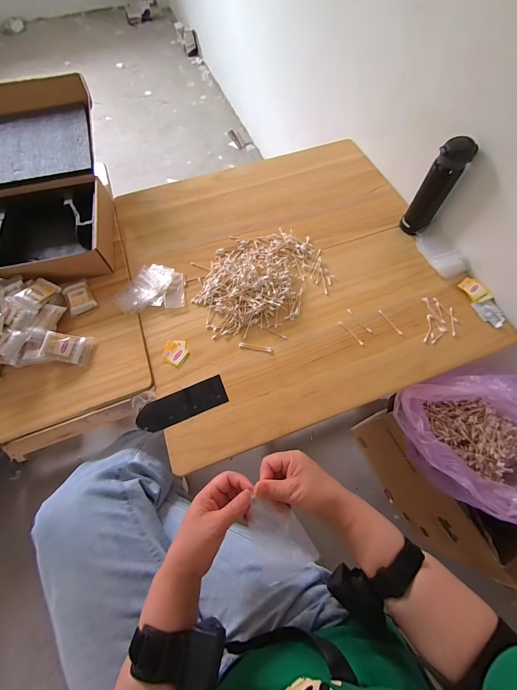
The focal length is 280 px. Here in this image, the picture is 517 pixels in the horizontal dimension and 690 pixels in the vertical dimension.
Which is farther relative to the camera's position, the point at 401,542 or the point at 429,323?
the point at 429,323

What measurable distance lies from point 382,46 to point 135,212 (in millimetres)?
812

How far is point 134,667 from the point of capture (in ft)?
0.94

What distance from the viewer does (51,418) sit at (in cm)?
56.2

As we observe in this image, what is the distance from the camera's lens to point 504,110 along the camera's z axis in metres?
0.52

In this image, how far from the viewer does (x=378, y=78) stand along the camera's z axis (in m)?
0.79

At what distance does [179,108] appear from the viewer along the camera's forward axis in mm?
2047

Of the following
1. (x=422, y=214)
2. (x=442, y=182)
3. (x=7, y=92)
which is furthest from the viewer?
(x=7, y=92)

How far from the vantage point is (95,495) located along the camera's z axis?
1.408 feet

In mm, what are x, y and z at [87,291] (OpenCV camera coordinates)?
(-410, -132, 662)

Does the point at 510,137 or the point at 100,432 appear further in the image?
the point at 100,432

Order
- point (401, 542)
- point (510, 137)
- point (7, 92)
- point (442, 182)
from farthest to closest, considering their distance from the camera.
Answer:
point (7, 92)
point (442, 182)
point (510, 137)
point (401, 542)

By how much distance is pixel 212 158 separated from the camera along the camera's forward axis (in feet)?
5.84

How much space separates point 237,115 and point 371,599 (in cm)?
256.4

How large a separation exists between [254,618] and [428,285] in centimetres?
72.5

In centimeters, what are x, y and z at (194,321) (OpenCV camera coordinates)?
(-14.8, -5.6, 63.8)

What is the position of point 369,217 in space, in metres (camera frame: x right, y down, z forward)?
(0.312, -0.362, 0.780)

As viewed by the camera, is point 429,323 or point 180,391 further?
point 429,323

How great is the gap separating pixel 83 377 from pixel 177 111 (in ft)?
7.66

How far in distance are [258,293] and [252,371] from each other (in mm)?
177

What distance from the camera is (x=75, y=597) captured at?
1.202ft

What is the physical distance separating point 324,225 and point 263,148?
1.29m

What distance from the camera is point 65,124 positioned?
0.77 metres
